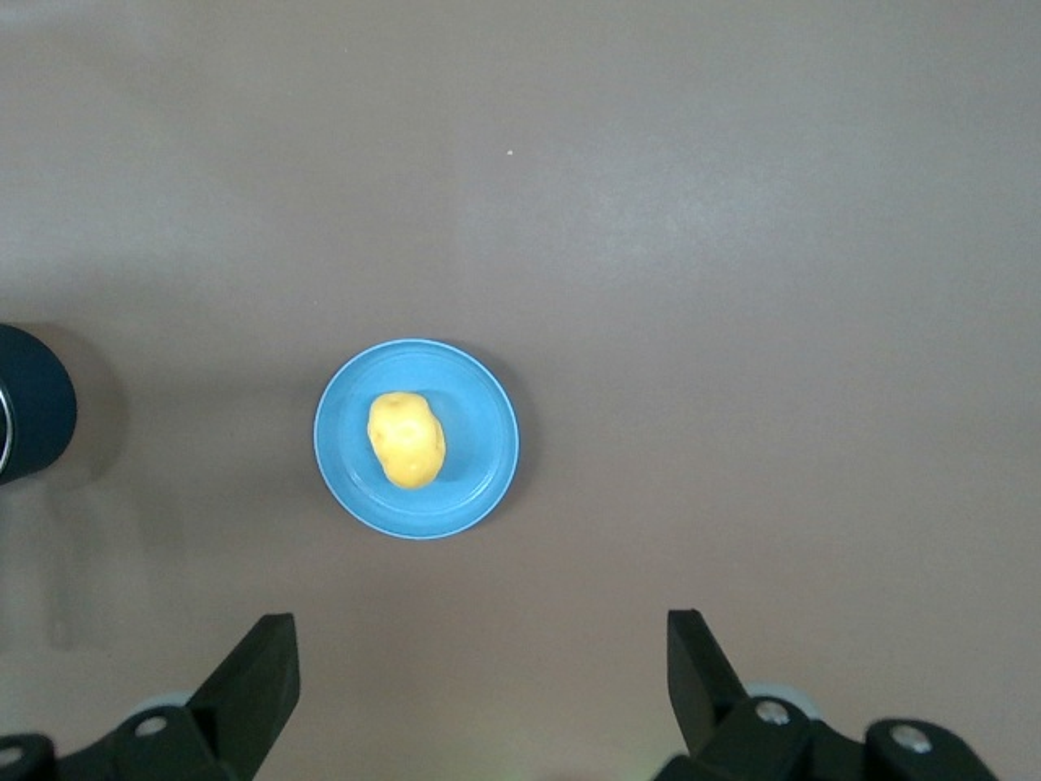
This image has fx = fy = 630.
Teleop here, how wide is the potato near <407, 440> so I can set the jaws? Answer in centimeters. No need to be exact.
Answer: 6 centimeters
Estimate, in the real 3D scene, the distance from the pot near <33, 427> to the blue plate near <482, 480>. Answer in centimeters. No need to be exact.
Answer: 42 centimeters
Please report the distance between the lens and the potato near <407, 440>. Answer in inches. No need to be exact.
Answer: 22 inches
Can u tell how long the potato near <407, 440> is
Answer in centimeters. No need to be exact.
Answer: 9 centimeters
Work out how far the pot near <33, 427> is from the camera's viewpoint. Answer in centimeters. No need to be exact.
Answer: 57 centimeters
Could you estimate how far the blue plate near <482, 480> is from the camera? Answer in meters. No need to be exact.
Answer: 0.62 meters
